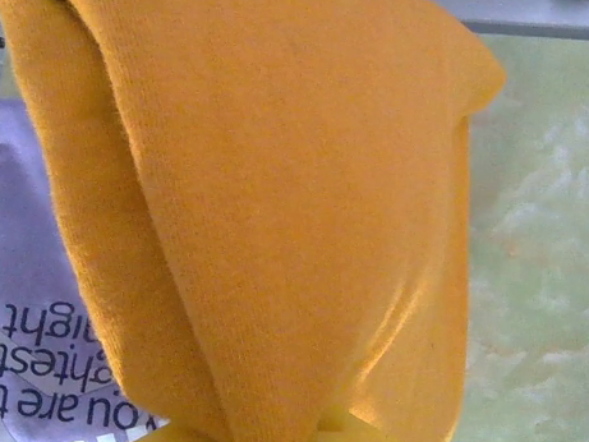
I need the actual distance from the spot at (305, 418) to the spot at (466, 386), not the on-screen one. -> 23.8 centimeters
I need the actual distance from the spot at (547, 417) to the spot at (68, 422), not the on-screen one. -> 25.8 centimeters
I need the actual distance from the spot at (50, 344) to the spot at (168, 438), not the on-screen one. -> 21.8 centimeters
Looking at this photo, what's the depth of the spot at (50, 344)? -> 25.8 centimeters
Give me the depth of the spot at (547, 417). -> 28.0 centimeters
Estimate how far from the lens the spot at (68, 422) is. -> 24.5 centimeters
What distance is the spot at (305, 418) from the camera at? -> 7.3 centimeters
